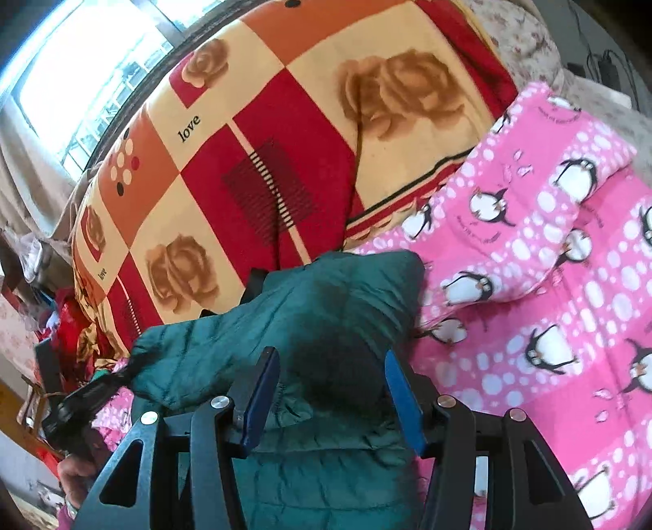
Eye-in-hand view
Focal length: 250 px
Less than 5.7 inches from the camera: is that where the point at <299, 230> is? No.
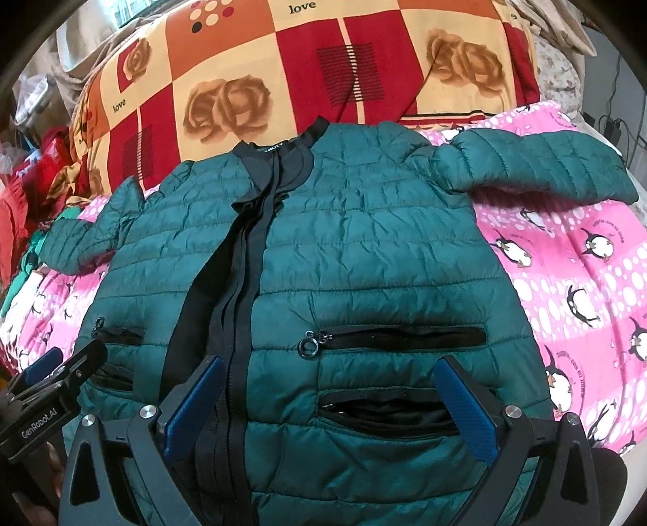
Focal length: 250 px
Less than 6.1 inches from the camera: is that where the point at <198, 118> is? No.
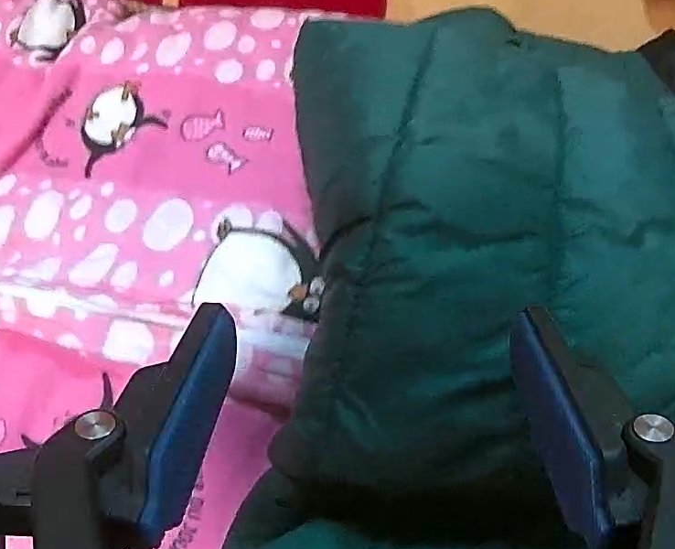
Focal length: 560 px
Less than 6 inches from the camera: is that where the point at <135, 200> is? No.
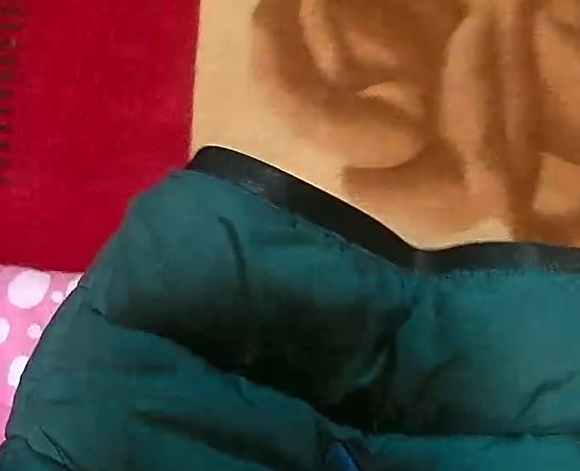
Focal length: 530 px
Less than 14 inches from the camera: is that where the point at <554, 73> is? Yes.
